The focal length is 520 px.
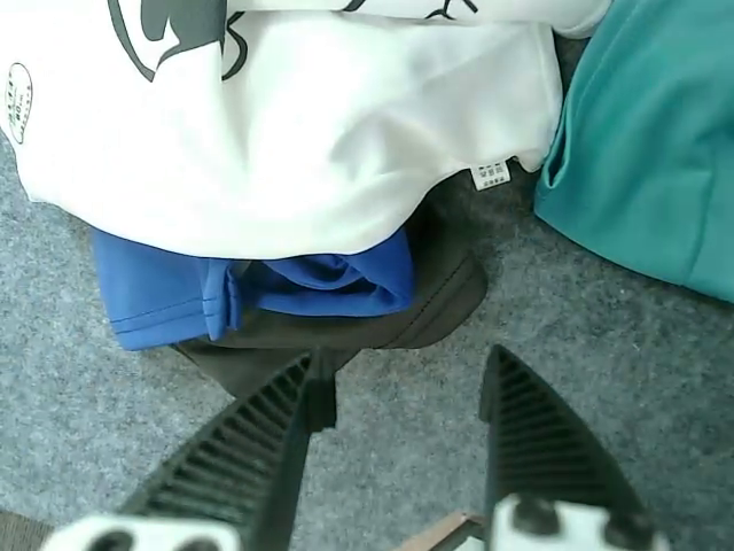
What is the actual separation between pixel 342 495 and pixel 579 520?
0.190 meters

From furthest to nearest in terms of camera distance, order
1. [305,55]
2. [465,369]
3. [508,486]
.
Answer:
[465,369]
[305,55]
[508,486]

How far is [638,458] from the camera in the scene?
0.235m

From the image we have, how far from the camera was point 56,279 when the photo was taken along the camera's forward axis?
24.3 cm

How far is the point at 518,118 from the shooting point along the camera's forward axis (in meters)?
0.177

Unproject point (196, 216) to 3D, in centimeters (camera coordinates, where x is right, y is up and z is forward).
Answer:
(-5.0, 1.7, 16.3)

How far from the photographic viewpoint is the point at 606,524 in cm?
7.5

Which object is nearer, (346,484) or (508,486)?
(508,486)

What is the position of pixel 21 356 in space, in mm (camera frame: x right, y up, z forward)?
(-160, -41, 250)

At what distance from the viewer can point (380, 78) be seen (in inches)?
6.14

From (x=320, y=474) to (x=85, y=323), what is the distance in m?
0.131

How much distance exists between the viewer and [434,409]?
0.770 ft

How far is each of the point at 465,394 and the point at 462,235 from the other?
0.072 metres

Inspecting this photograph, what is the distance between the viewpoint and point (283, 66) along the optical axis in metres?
0.159

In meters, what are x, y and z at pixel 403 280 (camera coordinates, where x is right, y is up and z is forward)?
(0.016, -0.003, 0.179)

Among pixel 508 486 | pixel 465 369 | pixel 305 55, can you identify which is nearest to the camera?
pixel 508 486

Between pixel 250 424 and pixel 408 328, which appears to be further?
pixel 408 328

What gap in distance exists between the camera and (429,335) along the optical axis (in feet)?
0.706

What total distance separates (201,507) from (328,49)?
12.9 cm

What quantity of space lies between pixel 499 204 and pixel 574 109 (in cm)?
4.6

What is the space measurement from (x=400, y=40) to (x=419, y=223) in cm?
6.9

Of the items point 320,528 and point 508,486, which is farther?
point 320,528

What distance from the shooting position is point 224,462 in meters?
0.092
